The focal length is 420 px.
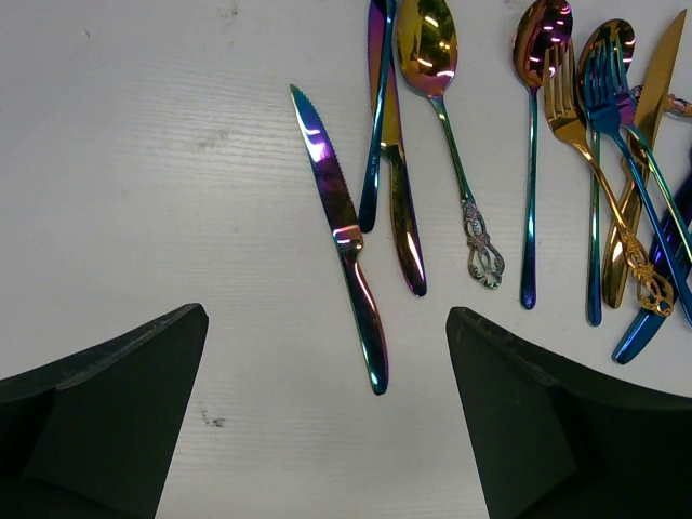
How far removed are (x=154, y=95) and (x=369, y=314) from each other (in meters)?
0.20

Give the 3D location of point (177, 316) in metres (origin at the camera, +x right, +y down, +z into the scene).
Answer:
(-0.050, 0.015, 0.129)

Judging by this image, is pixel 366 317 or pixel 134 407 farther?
pixel 366 317

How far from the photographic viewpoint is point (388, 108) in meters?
0.28

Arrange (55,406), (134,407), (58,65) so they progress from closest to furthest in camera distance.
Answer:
(55,406)
(134,407)
(58,65)

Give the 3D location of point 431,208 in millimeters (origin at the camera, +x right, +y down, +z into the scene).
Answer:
(62, -40, 291)

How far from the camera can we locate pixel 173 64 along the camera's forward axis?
27.5cm

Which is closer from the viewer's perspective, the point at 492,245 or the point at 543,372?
the point at 543,372

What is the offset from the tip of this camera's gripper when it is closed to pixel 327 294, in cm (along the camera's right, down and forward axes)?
(-0.4, 0.2, 13.7)

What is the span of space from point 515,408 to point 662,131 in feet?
1.03

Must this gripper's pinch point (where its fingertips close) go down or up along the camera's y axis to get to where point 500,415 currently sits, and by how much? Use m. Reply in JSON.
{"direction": "down", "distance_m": 0.019}

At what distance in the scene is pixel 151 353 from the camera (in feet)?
0.36

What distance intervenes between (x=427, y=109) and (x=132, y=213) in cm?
21.0

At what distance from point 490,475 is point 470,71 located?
0.27m

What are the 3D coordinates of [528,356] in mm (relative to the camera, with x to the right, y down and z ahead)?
(42, 21, 96)

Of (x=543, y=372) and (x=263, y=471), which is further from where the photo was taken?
(x=263, y=471)

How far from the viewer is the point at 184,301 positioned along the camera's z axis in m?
0.28

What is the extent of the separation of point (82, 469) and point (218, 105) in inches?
9.74

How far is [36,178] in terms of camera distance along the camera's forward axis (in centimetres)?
27.0

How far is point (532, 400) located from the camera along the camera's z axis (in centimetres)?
8.5

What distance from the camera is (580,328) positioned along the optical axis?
302 mm

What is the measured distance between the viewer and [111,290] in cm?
27.5

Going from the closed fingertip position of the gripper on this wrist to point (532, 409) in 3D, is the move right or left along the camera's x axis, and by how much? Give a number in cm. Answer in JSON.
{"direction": "right", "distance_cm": 4.4}

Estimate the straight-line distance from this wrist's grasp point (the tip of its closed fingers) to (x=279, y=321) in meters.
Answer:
0.14

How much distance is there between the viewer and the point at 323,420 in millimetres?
288

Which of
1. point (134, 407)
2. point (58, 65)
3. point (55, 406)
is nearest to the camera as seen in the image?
point (55, 406)

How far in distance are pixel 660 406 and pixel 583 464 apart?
0.01 m
